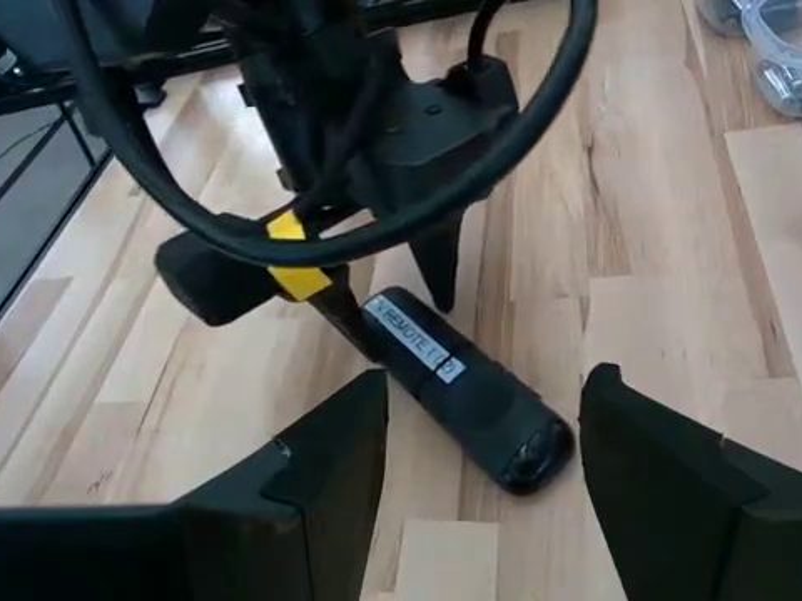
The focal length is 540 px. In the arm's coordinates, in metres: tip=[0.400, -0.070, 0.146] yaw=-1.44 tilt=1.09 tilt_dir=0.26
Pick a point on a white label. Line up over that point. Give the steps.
White label: pixel (398, 324)
Going straight down, the gripper lands at: (537, 580)
Offset right in the image ≈ -0.058 m
Offset up in the image ≈ 0.126 m
Image right, in the arm's axes = (cos(yaw), sin(yaw)) = (cos(-1.44), sin(-1.44)) = (0.130, -0.991)
Image up, in the arm's axes = (-sin(yaw), cos(yaw)) = (0.991, 0.130)
Move = offset right × image right + offset up × image up = -0.058 × (0.130, -0.991) + 0.126 × (0.991, 0.130) = (0.117, 0.074) m
New position = tip + move = (0.400, -0.070) + (0.117, 0.074) = (0.517, 0.004) m
Length of the move = √(0.117² + 0.074²) = 0.138 m
Lined up before moving (within 0.02 m)? 0.138 ≥ 0.02, so no
